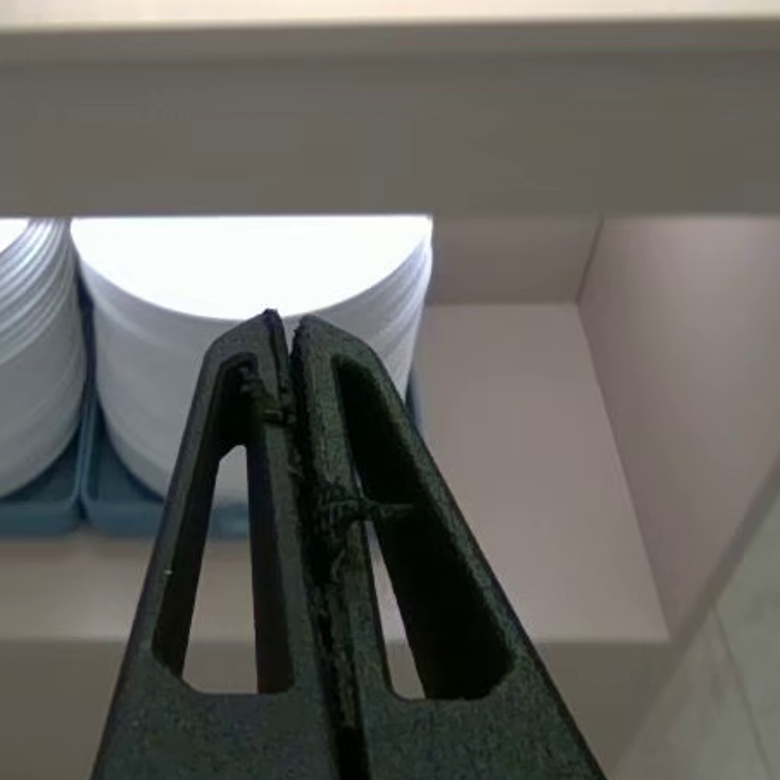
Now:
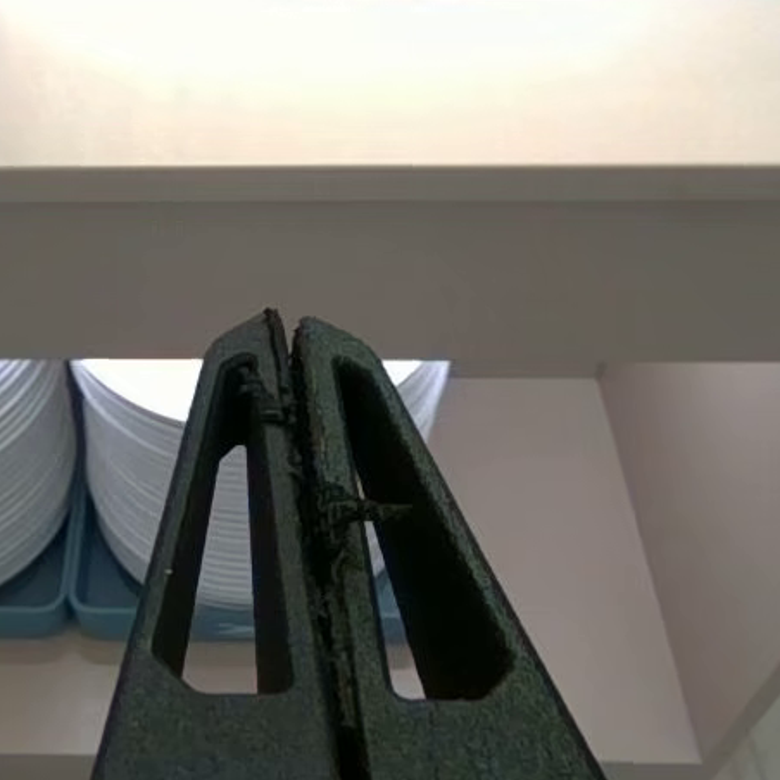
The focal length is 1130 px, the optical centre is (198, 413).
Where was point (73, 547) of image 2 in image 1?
[85, 448]
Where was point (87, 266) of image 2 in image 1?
[100, 124]
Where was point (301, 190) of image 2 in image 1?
[285, 47]
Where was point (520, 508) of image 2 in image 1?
[504, 420]
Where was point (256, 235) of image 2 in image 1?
[247, 91]
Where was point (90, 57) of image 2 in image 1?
out of view
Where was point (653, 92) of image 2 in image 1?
out of view
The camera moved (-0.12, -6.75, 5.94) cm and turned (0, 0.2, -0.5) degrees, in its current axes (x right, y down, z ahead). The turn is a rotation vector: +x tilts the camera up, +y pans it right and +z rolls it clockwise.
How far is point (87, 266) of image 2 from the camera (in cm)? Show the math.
Match in image 1: (100, 124)
Lens distortion: small
With the camera's turn undone = (100, 124) rotated by (0, -0.2, 0.5) degrees = (99, 123)
Shift in y = 123 − 266 = -143 px
Pixels from centre = 123 − 413 = -290 px
Depth = (focal length × move down − pixels from centre × move ahead) ÷ shift = (1130 × (-6.75) − (-290) × 5.94) ÷ (-143) = (-7627.5 − (-1722.6)) ÷ (-143) = -5904.9 ÷ (-143) = 41.3 cm
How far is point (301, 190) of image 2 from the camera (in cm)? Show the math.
Match in image 1: (285, 47)
Lens distortion: small
With the camera's turn undone = (285, 47) rotated by (0, -0.2, 0.5) degrees = (284, 48)
Shift in y = 48 − 190 = -142 px
Pixels from centre = 48 − 413 = -365 px
Depth = (focal length × move down − pixels from centre × move ahead) ÷ shift = (1130 × (-6.75) − (-365) × 5.94) ÷ (-142) = (-7627.5 − (-2168.1)) ÷ (-142) = -5459.4 ÷ (-142) = 38.4 cm
